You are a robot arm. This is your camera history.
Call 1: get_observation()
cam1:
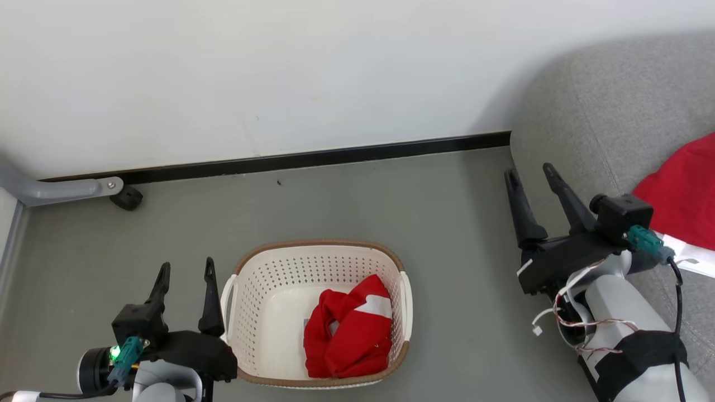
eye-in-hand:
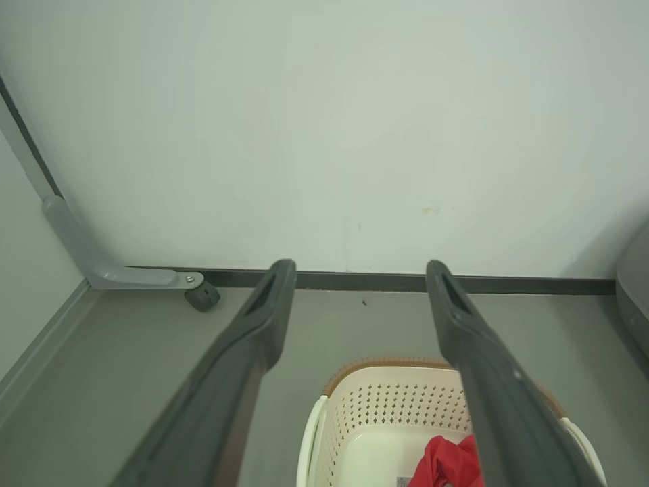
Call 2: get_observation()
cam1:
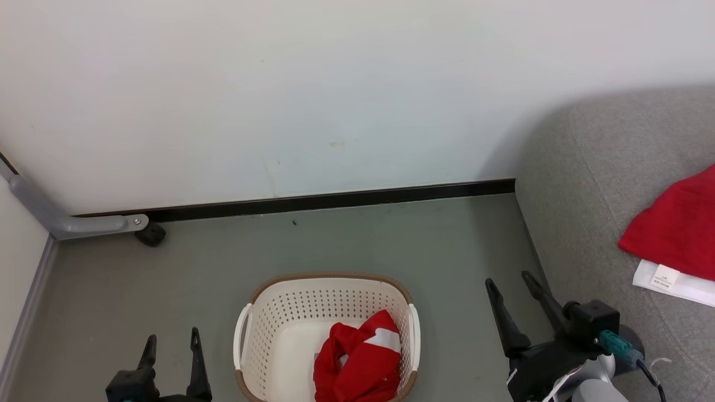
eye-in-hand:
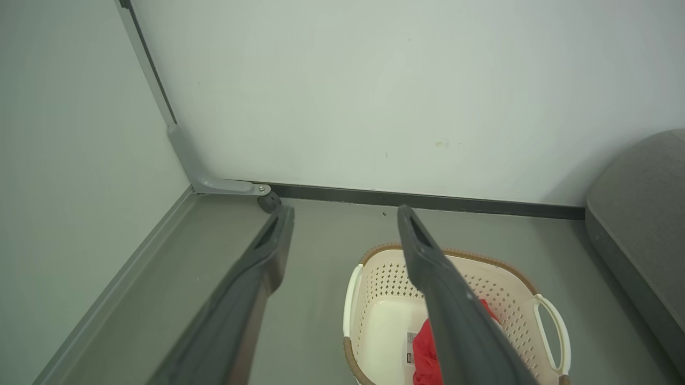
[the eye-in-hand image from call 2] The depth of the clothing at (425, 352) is 429 mm.
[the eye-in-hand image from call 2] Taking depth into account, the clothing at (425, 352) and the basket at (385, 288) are 132 mm apart.
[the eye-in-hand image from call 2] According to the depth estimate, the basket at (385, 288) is 518 mm from the camera.
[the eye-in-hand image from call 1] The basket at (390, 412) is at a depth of 456 mm.
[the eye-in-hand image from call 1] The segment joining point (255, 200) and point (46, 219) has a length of 331 mm.
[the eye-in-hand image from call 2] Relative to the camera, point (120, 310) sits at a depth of 500 mm.
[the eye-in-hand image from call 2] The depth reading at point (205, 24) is 485 mm.
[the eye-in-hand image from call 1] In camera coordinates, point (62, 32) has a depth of 450 mm.
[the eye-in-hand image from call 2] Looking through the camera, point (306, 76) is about 535 mm away.
